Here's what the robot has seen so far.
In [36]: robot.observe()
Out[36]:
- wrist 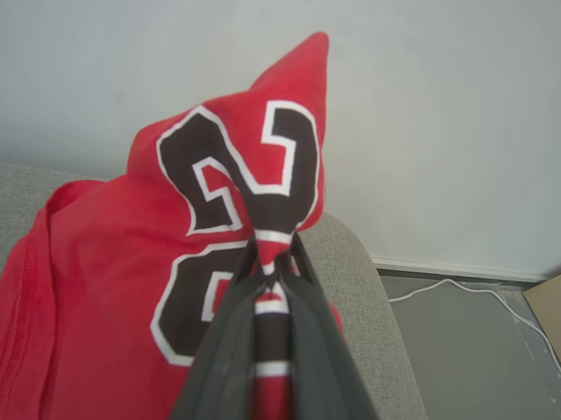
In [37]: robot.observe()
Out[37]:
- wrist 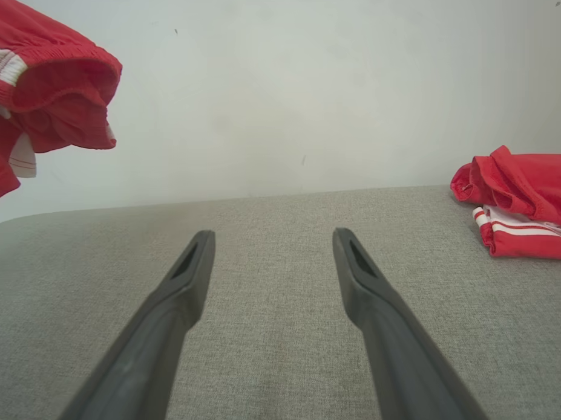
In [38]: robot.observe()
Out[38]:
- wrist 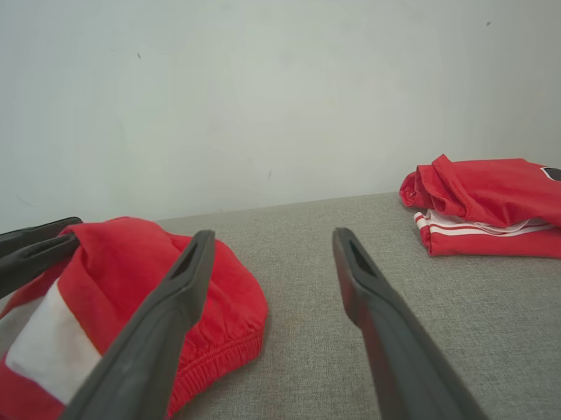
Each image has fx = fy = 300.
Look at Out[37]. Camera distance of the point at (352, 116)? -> 49.1 cm
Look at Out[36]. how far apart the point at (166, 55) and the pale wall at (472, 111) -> 36.1 cm
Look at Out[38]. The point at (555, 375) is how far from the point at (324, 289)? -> 15.6 cm
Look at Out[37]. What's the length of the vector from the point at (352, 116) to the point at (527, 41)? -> 25.9 cm
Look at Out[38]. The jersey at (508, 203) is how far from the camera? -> 27.8 cm
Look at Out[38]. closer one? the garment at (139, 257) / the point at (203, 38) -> the garment at (139, 257)
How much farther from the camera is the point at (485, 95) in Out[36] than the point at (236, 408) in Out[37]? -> 17.1 cm
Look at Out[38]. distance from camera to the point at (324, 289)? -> 25.5 cm
